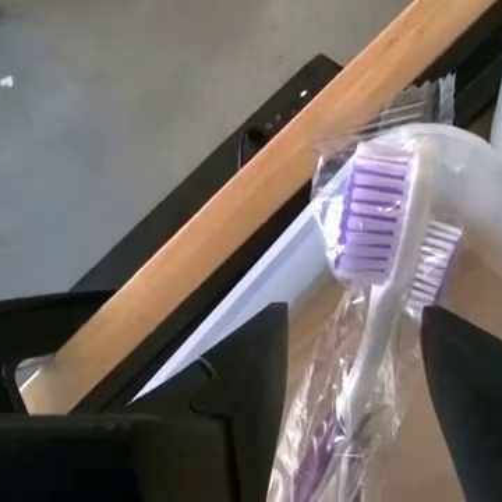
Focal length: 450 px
To aim the arm at the purple-bristled toothbrush at column 381, row 265, jog it 3mm right and 23mm up.
From where the picture was taken, the purple-bristled toothbrush at column 381, row 265 is about 90mm away.
